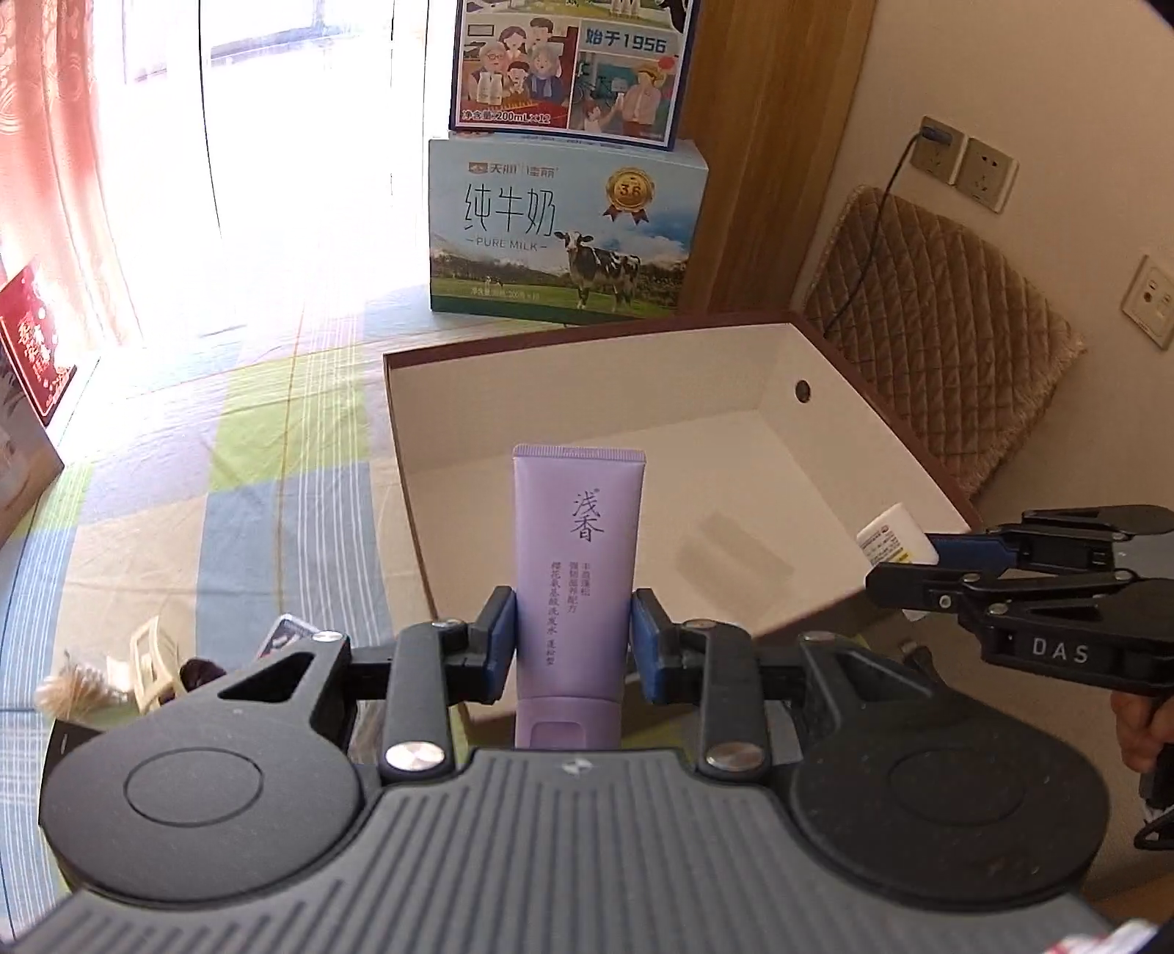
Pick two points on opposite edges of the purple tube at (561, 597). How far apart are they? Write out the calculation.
Physical size ≈ 2.8 cm
Edges: (517, 596), (630, 600)
Size in pixels = √((630 − 517)² + (600 − 596)²) = 113 px
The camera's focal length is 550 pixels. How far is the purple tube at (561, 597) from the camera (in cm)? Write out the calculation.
Depth = focal length × physical size ÷ size in pixels = 550 × 2.8 ÷ 113 = 13.6 cm
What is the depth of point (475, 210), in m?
0.504
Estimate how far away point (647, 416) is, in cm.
47.4
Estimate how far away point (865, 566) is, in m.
0.406
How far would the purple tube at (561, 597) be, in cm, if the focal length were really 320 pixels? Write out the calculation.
Depth = focal length × physical size ÷ size in pixels = 320 × 2.8 ÷ 113 = 7.9 cm
